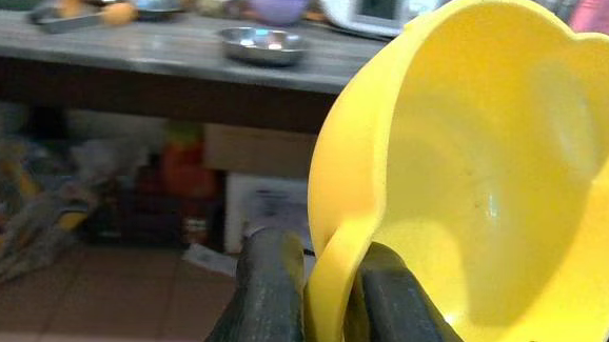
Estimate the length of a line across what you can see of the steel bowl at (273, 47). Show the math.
Actual size ≈ 13.2 cm
Opposite edges: (222, 41), (306, 51)
Apparent size = √((306 − 222)² + (51 − 41)²) = 85 px
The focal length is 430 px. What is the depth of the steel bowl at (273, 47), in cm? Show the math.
Distance from the camera = focal length × actual size / apparent size = 430 × 13.2 / 85 = 66.8 cm
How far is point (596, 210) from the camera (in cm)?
15.7
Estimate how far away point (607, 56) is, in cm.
13.4
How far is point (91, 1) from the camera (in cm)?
87.2
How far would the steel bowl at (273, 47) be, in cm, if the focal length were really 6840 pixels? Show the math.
Distance from the camera = focal length × actual size / apparent size = 6840 × 13.2 / 85 = 1062.2 cm
